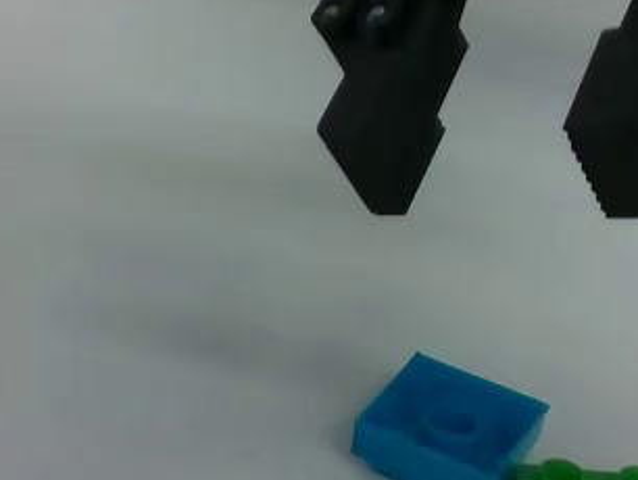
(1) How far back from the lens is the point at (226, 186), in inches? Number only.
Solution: 15.0
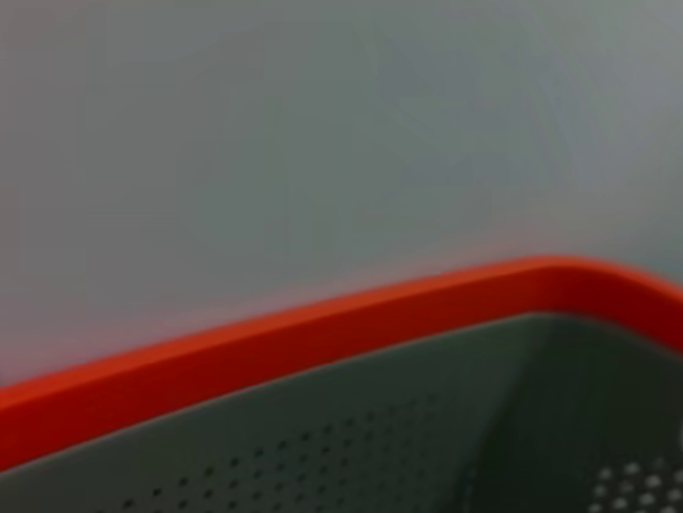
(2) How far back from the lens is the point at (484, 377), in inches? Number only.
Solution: 14.4
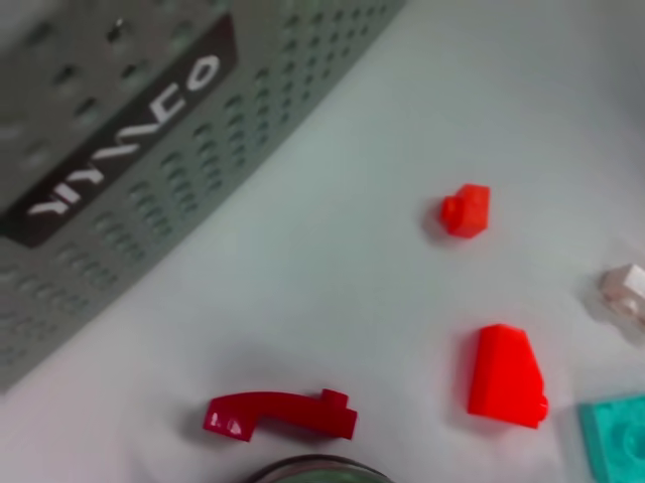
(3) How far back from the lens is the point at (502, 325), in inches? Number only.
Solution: 8.4
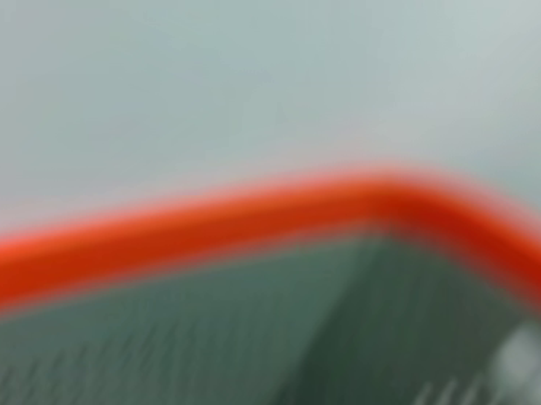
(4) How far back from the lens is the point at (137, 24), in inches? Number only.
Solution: 11.6
